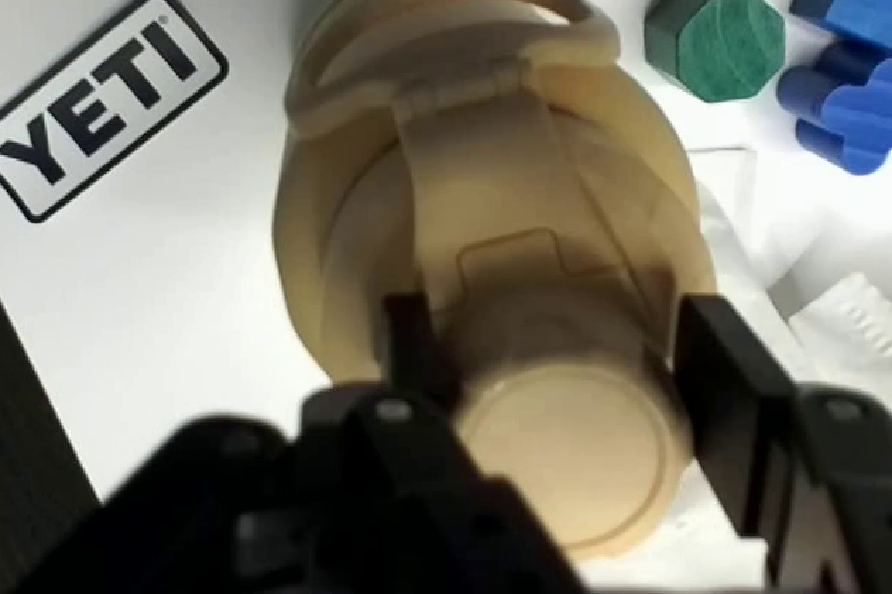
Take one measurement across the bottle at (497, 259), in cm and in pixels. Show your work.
True span ≈ 9.2 cm
Endpoints: (272, 228), (715, 289)
Span in the image = √((715 - 272)² + (289 - 228)²) = 447 px
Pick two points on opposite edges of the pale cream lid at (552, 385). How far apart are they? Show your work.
True span ≈ 4.3 cm
Endpoints: (511, 296), (627, 548)
Span in the image = √((627 - 511)² + (548 - 296)²) = 277 px
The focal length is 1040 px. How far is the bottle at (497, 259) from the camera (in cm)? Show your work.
Distance from the camera = focal length × true span / span in the image = 1040 × 9.2 / 447 = 21.4 cm
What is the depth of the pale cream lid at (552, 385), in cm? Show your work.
Distance from the camera = focal length × true span / span in the image = 1040 × 4.3 / 277 = 16.1 cm
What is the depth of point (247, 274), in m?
0.429
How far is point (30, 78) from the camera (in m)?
0.401
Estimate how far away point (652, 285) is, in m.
0.173
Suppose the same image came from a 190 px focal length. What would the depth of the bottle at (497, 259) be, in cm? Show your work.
Distance from the camera = focal length × true span / span in the image = 190 × 9.2 / 447 = 3.9 cm
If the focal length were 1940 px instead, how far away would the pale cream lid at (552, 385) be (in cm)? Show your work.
Distance from the camera = focal length × true span / span in the image = 1940 × 4.3 / 277 = 30.1 cm
